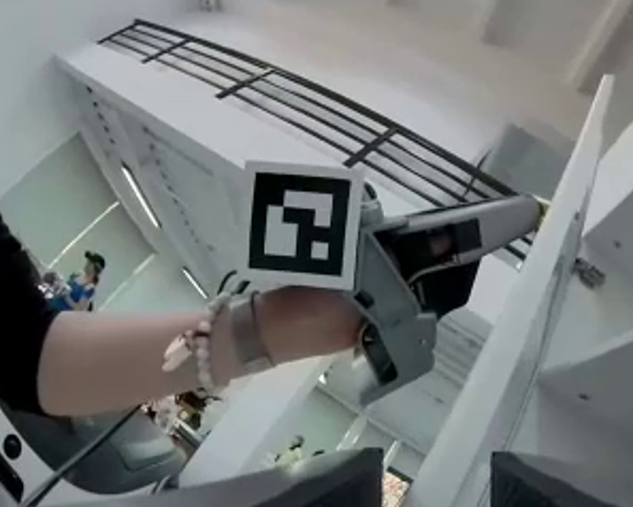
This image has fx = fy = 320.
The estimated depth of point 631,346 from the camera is 0.18 m.
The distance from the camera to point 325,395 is 5.18 m.
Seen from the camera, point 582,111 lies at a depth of 2.86 m.
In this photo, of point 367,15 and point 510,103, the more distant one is point 367,15.
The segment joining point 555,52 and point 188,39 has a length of 4.49 m.
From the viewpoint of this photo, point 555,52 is 2.88 m away.
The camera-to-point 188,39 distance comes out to 4.02 m.
